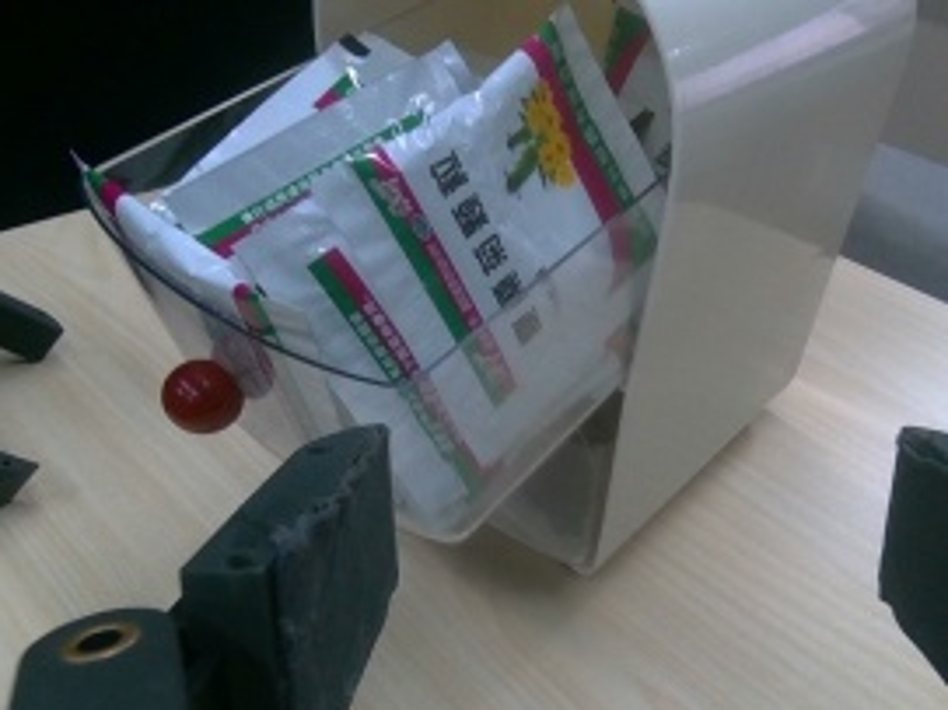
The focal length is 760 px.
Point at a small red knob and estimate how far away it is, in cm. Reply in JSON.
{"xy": [201, 396], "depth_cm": 16.9}
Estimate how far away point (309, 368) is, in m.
0.148
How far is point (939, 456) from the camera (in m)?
0.089
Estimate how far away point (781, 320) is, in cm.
29.1
